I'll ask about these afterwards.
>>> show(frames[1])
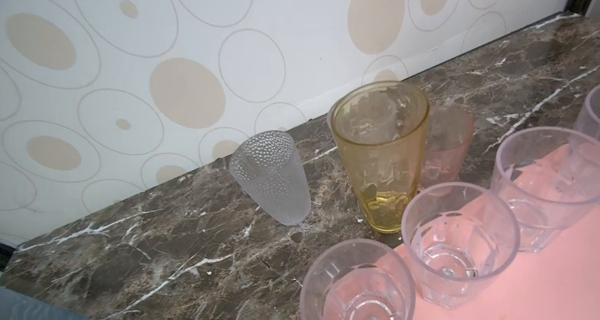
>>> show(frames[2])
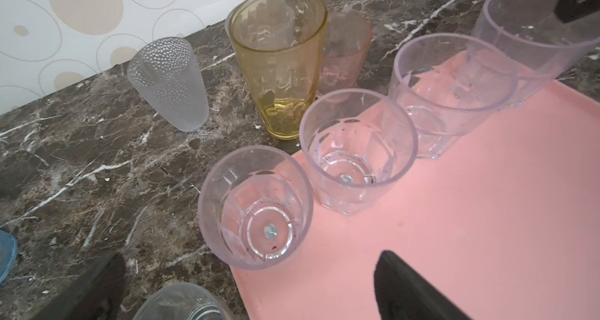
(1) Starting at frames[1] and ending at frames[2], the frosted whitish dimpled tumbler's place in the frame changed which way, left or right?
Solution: Left.
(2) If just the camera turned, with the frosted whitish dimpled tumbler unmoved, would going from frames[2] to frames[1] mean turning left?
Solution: Yes.
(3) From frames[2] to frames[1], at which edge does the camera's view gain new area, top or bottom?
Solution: Top.
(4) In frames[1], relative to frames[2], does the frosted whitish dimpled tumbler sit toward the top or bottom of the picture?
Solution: Bottom.
